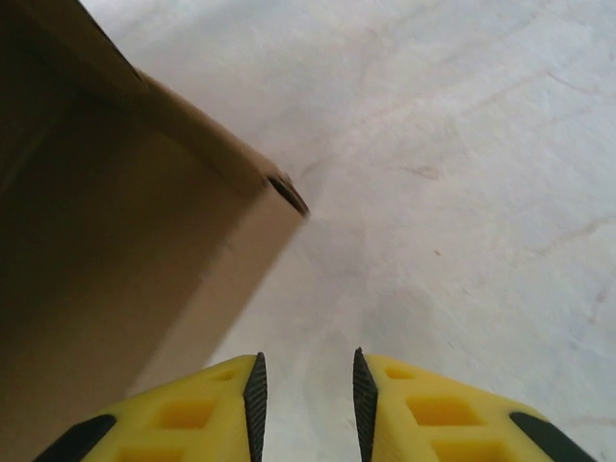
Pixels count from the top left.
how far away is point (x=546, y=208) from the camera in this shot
The camera is 5.7 inches from point (x=546, y=208).
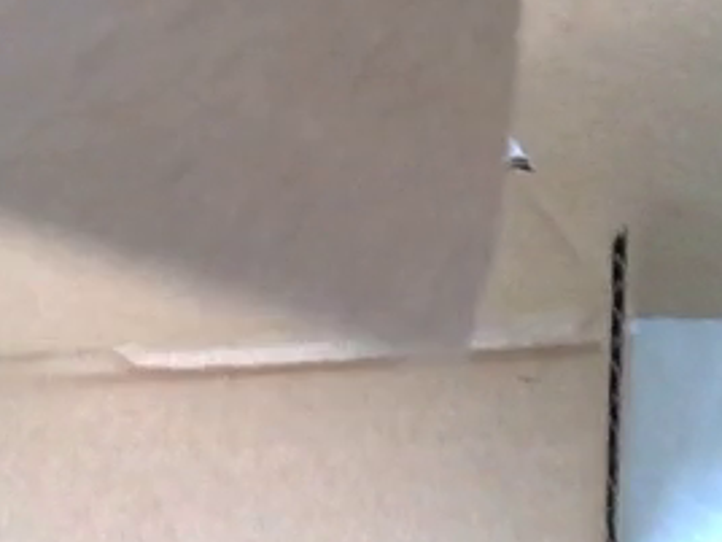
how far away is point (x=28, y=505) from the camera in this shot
The camera is 8.5 inches from point (x=28, y=505).
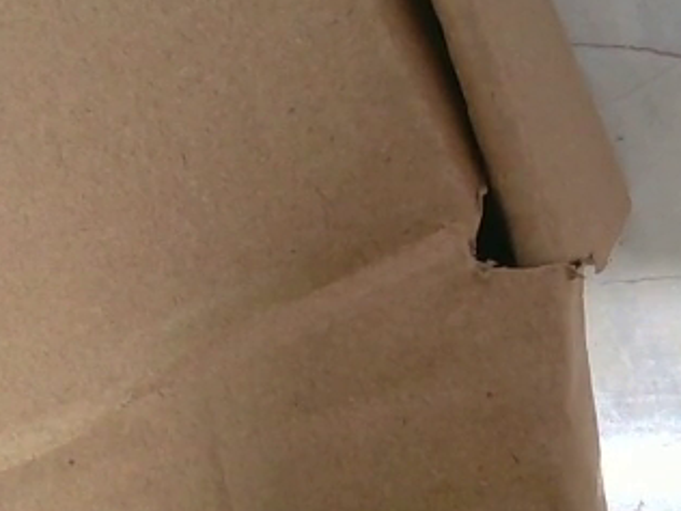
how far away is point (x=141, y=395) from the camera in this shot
The camera is 5.2 inches from point (x=141, y=395).
